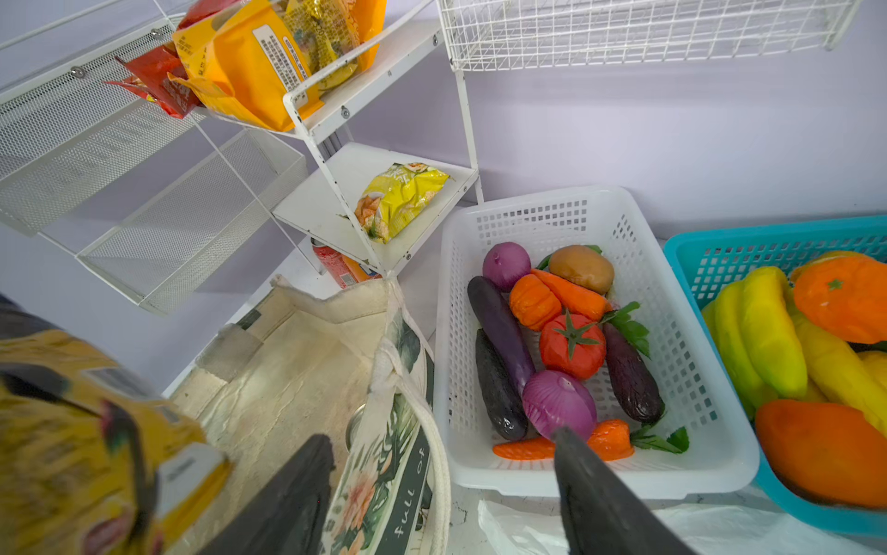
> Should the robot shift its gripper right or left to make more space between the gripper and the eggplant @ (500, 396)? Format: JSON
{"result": "left"}
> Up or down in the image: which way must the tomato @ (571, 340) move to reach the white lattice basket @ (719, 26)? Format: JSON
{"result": "up"}
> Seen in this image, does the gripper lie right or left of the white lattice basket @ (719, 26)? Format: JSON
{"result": "left"}
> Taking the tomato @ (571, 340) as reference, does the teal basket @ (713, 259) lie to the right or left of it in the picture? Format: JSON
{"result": "right"}
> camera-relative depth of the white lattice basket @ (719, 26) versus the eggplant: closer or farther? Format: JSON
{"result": "closer"}
